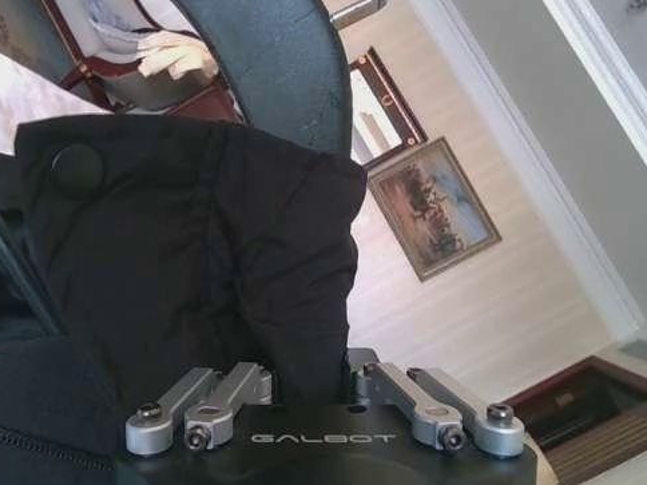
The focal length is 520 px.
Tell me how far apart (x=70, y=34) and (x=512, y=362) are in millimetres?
3549

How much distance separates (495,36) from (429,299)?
5.779 feet

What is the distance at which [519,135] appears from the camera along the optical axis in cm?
368.2

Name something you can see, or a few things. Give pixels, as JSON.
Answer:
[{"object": "collar fabric", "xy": [181, 222]}]

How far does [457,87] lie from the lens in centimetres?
369.9

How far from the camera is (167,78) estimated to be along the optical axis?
305.2 cm

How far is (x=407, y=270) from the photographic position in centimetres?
369.7

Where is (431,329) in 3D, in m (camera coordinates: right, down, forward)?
(0.736, 0.600, 3.689)

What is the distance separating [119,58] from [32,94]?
87.06 inches

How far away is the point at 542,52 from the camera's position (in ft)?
9.795

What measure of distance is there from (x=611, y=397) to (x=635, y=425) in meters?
0.904

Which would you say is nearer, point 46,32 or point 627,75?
point 627,75

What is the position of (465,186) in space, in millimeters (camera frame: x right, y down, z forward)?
(970, -386, 3677)

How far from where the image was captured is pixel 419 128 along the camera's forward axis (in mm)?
3637

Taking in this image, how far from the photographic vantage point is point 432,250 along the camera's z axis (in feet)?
12.076

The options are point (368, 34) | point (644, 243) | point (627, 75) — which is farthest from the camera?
point (368, 34)

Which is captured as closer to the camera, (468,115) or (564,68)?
(564,68)

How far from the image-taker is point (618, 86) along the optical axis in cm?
265.1
